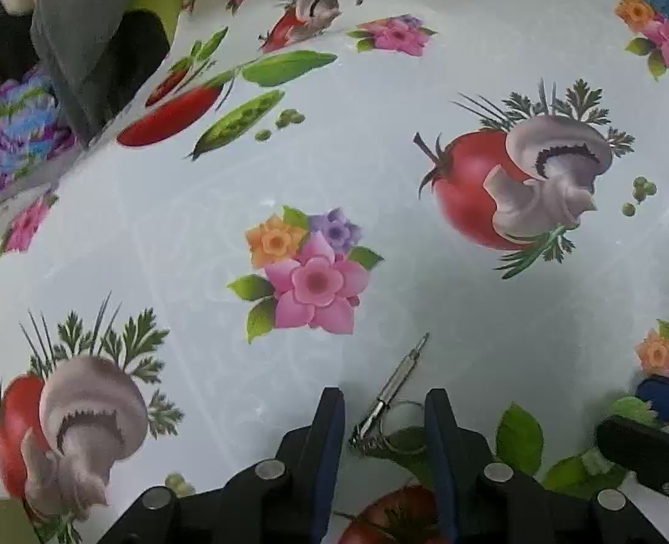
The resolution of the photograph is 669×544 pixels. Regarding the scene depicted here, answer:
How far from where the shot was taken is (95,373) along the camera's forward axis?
12.5 centimetres

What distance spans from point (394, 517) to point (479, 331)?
0.07 m

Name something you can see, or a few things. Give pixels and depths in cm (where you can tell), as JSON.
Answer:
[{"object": "colourful bag", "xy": [0, 132]}, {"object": "white oilcloth", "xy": [450, 280], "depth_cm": 14.4}, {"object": "wire ring", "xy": [392, 405]}]

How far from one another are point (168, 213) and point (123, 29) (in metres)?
0.44

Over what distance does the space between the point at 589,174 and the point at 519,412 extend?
11.7 cm

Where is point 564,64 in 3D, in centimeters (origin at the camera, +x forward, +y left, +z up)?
(15.7, -12.0, 11.8)

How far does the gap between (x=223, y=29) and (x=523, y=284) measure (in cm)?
40.3

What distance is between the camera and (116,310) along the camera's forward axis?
0.14m

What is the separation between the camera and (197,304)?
13.9 cm

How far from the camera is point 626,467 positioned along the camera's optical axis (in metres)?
0.09

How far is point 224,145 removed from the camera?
16.8cm

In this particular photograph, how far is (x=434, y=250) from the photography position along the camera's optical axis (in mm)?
149

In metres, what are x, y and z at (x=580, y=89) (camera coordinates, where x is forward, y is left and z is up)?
(0.153, -0.126, 0.102)

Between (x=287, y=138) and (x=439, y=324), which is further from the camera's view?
(x=287, y=138)

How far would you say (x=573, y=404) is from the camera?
0.12 metres

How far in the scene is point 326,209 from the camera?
15.5 cm

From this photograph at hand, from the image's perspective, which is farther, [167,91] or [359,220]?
[167,91]

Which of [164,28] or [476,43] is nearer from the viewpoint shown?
[476,43]
